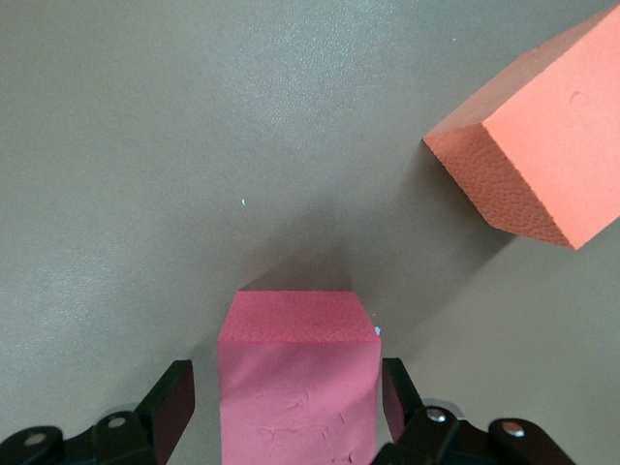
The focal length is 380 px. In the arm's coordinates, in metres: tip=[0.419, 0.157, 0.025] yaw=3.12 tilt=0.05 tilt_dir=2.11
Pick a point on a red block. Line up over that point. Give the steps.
Red block: pixel (295, 387)
Spot straight below the gripper: (287, 370)
Gap right in the picture ≈ 0.004 m
Gap up in the picture ≈ 0.010 m, ignoring height (the point only appears below the landing spot because of the viewpoint)
Picture right, in the arm's axes = (cos(yaw), sin(yaw)) = (cos(3.12), sin(3.12)) = (-1.000, 0.022)
Picture up, in the arm's axes = (-sin(yaw), cos(yaw)) = (-0.022, -1.000)
Move = gap right · picture right + gap up · picture up = 0.004 · (-1.000, 0.022) + 0.010 · (-0.022, -1.000) = (-0.004, -0.010) m
Goal = tip + move = (0.419, 0.157) + (-0.004, -0.010) = (0.415, 0.147) m
Length of the move = √((-0.004)² + (-0.010)²) = 0.011 m
Lined up before the move (within 0.02 m)? 0.011 < 0.02, so yes
